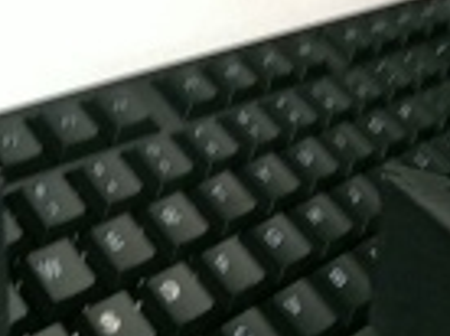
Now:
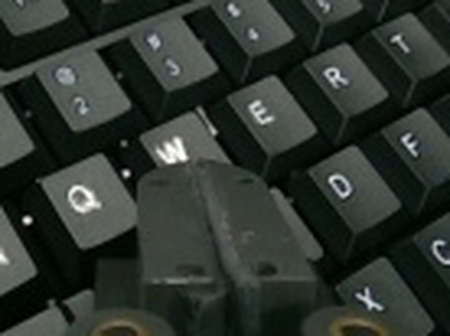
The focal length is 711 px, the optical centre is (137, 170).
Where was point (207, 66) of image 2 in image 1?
[78, 208]
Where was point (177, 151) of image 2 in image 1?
[55, 266]
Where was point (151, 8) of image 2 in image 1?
[40, 166]
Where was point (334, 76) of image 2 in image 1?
[169, 215]
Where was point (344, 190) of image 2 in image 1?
[172, 293]
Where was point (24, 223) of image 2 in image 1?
out of view
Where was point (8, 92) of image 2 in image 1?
out of view
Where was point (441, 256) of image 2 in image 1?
out of view
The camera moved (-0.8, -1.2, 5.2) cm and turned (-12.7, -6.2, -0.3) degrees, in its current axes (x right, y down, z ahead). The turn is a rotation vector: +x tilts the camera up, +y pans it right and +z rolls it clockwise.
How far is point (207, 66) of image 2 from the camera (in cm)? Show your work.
In image 1: (78, 208)
Lens distortion: small
With the camera's turn undone = (78, 208) rotated by (12.7, 6.2, 0.3) degrees = (155, 49)
Shift in x = 155 - 207 = -52 px
Pixels from centre = 155 - 137 = 18 px
Depth = (focal length * move right - pixels from centre * move ahead) / shift = (711 * (-0.8) - 18 * 5.2) / (-52) = (-568.8 - 93.6) / (-52) = -662.4 / (-52) = 12.7 cm
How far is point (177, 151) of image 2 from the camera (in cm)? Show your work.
In image 1: (55, 266)
Lens distortion: small
With the camera's turn undone = (55, 266) rotated by (12.7, 6.2, 0.3) degrees = (133, 107)
Shift in x = 133 - 177 = -44 px
Pixels from centre = 133 - 137 = -4 px
Depth = (focal length * move right - pixels from centre * move ahead) / shift = (711 * (-0.8) - (-4) * 5.2) / (-44) = (-568.8 - (-20.8)) / (-44) = -548 / (-44) = 12.5 cm
